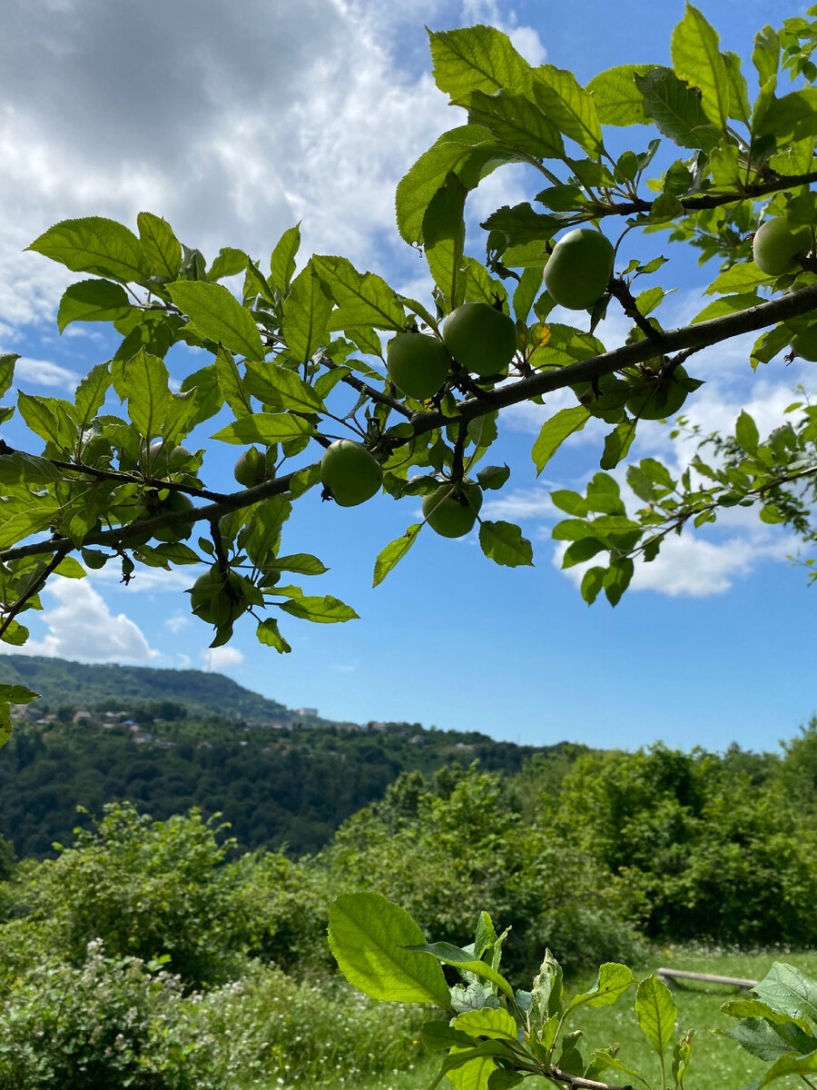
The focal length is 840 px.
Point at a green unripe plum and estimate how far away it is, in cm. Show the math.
Location: (579, 268)
Edge pixels: (566, 307), (593, 229)
Size in pixels = √((593 − 566)² + (307 − 229)²) = 83 px
True size ≈ 3.9 cm
Depth = focal length × true size / size in pixels = 840 × 3.9 / 83 = 39.5 cm
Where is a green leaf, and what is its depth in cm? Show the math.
Location: (447, 238)
Edge pixels: (448, 173), (451, 309)
Size in pixels = √((451 − 448)² + (309 − 173)²) = 136 px
True size ≈ 6.7 cm
Depth = focal length × true size / size in pixels = 840 × 6.7 / 136 = 41.4 cm
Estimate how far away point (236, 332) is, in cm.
45.2
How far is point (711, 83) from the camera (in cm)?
40.5
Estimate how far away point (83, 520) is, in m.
0.50
